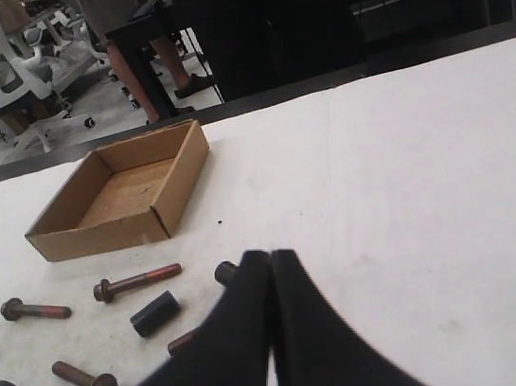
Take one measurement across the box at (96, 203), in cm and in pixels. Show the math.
Physical size ≈ 17.6 cm
Edge pixels: (33, 222), (199, 173)
Size in the image = √((199 - 33)² + (222 - 173)²) = 173 px
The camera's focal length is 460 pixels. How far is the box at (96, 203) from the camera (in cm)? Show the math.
Depth = focal length × physical size / size in the image = 460 × 17.6 / 173 = 46.8 cm
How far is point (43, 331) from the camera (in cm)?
38.7
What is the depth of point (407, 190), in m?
0.365
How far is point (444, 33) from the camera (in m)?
2.079
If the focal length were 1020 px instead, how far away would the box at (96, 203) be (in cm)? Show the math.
Depth = focal length × physical size / size in the image = 1020 × 17.6 / 173 = 103.8 cm
